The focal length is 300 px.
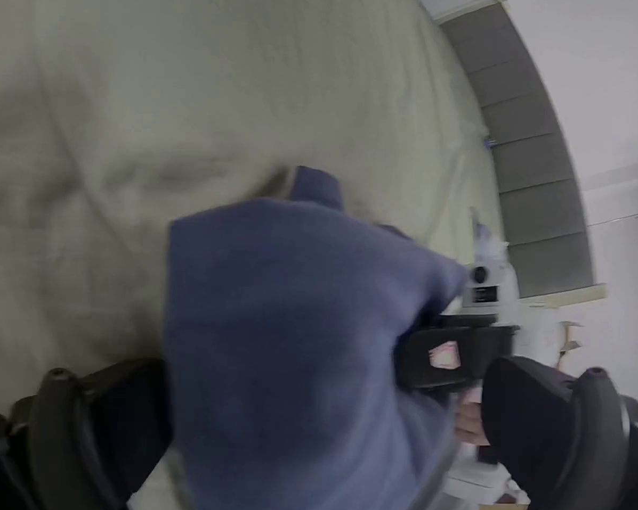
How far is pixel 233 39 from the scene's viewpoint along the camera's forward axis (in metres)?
0.155

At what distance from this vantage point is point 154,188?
115 millimetres

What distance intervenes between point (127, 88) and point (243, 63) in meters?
0.085

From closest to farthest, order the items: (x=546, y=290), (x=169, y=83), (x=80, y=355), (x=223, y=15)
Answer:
(x=80, y=355)
(x=169, y=83)
(x=223, y=15)
(x=546, y=290)

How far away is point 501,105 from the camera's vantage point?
32.35 inches

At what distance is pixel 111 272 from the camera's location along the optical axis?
9.7 cm

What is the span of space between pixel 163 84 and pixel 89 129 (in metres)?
0.046

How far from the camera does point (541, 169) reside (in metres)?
0.765

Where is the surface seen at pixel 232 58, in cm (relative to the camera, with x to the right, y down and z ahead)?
(-5.5, -11.9, 15.5)

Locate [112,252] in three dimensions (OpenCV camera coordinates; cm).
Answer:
(-7.8, 0.1, 9.9)

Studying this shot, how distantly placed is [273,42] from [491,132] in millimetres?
922

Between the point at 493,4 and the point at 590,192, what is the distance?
879mm

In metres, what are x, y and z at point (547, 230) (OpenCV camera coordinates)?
(0.701, -0.055, 0.759)

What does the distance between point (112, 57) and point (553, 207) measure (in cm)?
105.5

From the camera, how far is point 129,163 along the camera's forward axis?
10.6cm

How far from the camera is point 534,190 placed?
0.780 m

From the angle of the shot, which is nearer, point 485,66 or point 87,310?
point 87,310

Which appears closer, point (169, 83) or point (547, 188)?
point (169, 83)

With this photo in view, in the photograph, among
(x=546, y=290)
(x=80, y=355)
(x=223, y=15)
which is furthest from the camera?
(x=546, y=290)

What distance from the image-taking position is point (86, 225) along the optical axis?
0.091 meters

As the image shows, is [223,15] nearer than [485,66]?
Yes

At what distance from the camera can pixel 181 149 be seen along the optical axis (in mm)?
127

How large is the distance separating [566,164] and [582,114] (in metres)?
0.373
